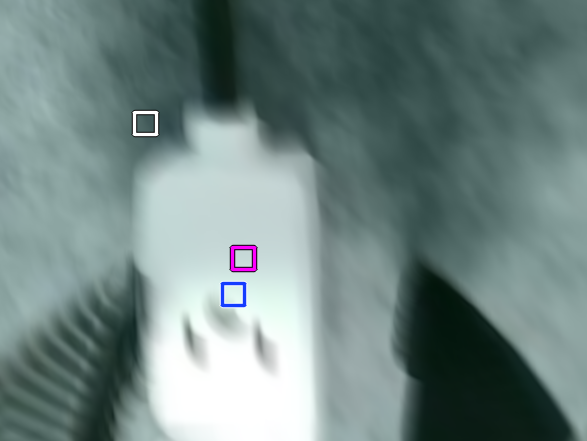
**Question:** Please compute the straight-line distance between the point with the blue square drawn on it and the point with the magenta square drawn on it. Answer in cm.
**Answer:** That's roughly 0.7 centimetres.

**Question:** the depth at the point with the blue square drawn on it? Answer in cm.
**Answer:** Approximately 12.9 centimetres.

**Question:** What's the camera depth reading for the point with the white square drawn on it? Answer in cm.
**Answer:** It's about 14.7 centimetres away.

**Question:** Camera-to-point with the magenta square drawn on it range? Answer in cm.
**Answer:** Somewhere near 12.7 centimetres.

